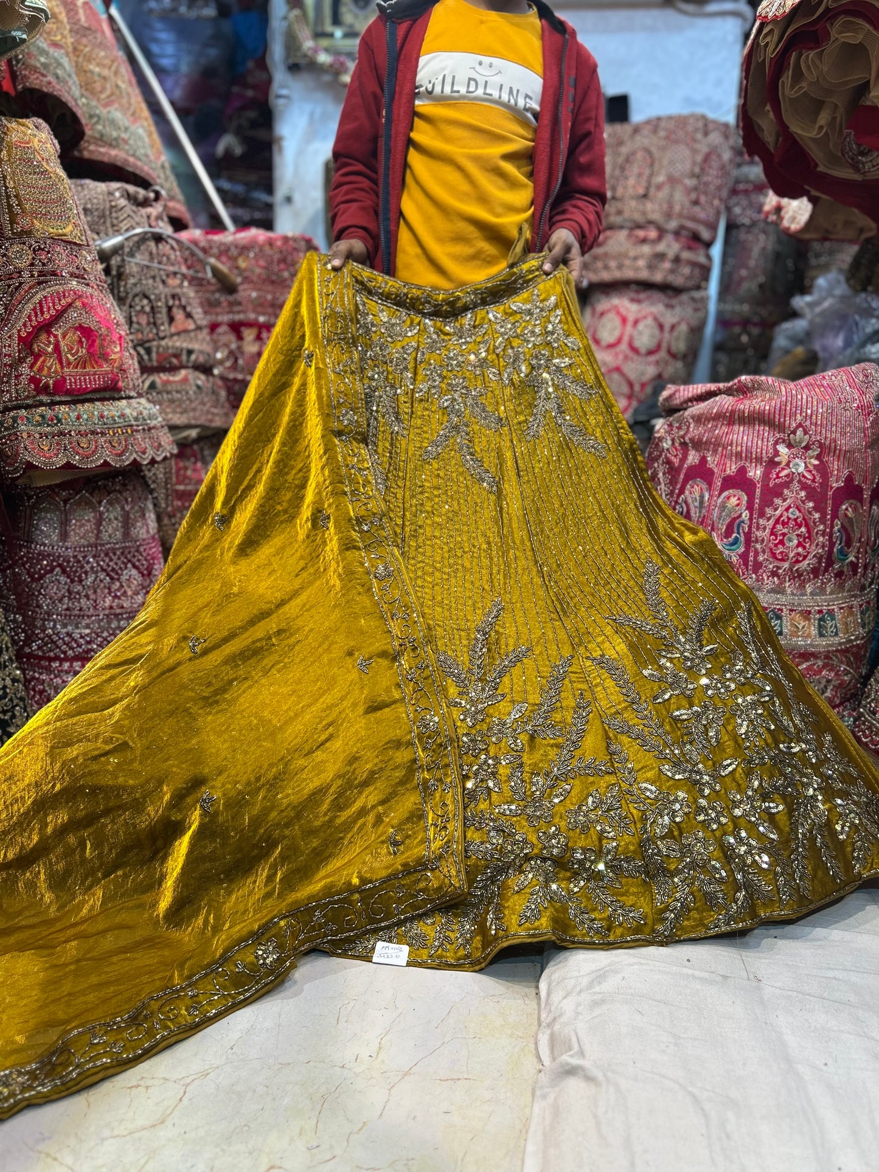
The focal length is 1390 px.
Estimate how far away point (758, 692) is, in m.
2.276
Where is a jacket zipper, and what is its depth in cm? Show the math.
Location: (387, 142)
Edges: (384, 271), (392, 20)
Size in the image = sqrt((392 - 384)^2 + (271 - 20)^2) = 251 px
Real size ≈ 50.9 cm
Depth = focal length * real size / size in the image = 1390 * 50.9 / 251 = 281.9 cm
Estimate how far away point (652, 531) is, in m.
2.465
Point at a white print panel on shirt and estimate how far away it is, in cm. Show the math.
Location: (479, 82)
Edges: (418, 72), (541, 94)
Size in the image = sqrt((541 - 418)^2 + (94 - 72)^2) = 125 px
Real size ≈ 25.1 cm
Depth = focal length * real size / size in the image = 1390 * 25.1 / 125 = 279.1 cm
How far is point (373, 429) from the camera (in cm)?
250.6
